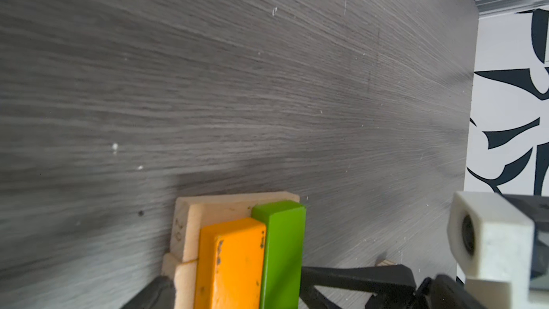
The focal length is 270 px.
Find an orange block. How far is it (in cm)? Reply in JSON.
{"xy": [230, 255], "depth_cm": 12.2}
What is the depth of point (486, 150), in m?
0.67
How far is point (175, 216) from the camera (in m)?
0.13
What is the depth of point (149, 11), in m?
0.12
